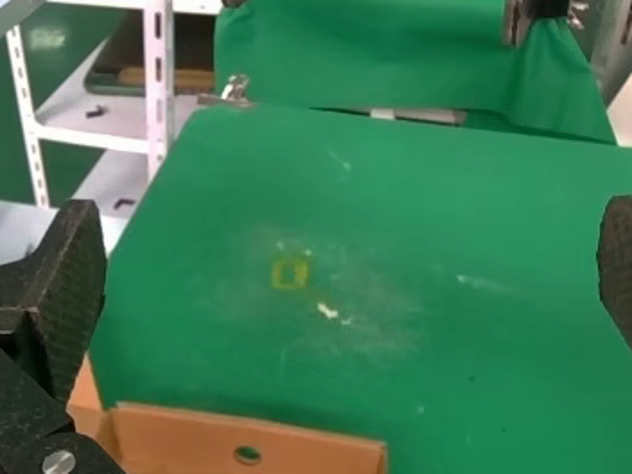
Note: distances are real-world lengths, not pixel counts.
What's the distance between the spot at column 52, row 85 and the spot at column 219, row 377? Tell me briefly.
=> That's roughly 2.07 m.
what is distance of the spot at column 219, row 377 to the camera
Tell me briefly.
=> It's 0.59 m away.
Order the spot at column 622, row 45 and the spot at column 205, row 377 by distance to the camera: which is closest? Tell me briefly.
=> the spot at column 205, row 377
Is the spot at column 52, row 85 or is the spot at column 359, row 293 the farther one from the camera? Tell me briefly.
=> The spot at column 52, row 85.
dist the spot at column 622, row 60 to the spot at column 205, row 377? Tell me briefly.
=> Straight line: 1.60 m.
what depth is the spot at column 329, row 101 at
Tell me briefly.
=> Close to 1.40 m.
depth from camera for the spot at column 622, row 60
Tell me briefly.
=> Around 1.86 m.
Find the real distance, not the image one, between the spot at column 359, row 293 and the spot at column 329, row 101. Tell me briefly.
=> About 0.79 m.
